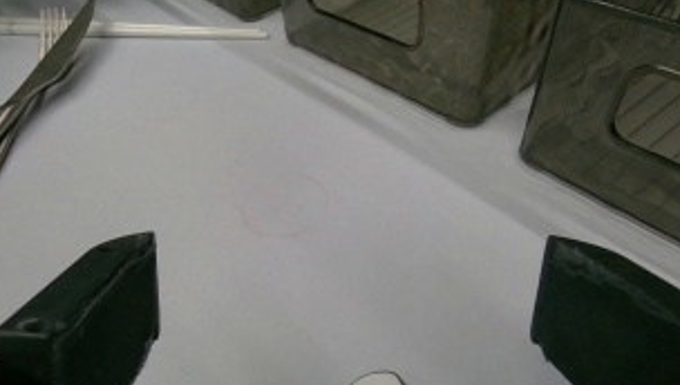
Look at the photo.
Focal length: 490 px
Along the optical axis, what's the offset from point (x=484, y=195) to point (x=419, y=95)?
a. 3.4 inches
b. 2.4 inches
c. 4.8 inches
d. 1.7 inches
d
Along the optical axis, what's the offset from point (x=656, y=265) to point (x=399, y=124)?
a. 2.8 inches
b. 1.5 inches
a
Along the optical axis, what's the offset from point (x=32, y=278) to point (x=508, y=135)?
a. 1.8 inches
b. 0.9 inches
a
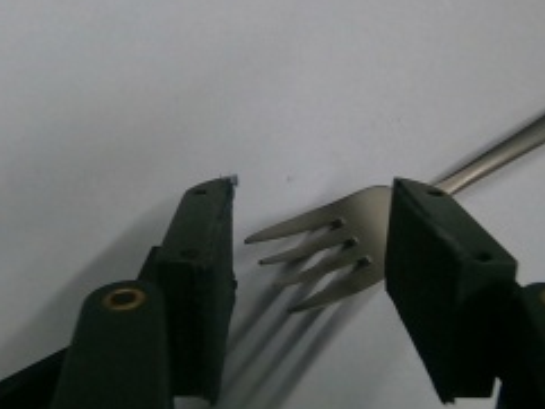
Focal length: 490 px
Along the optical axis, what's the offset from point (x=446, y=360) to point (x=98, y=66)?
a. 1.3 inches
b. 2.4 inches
b
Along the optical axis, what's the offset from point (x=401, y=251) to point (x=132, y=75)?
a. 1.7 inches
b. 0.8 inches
a
